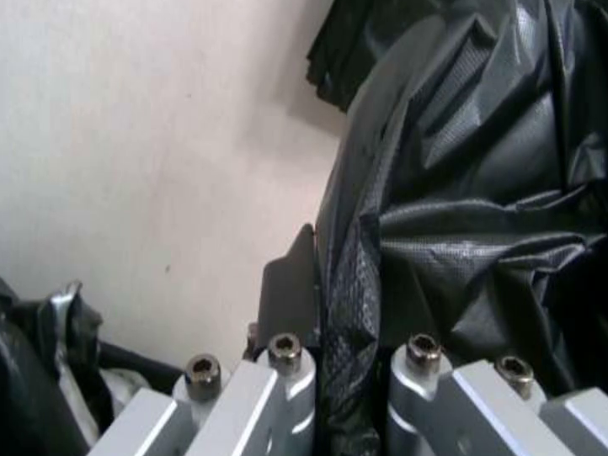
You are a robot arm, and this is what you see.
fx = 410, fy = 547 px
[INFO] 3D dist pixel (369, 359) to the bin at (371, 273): No bin in view
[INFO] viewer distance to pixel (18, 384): 0.32 metres
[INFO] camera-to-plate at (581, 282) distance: Not visible
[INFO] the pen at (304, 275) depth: Can't see any pen
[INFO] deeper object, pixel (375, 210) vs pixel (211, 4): Pixel (211, 4)
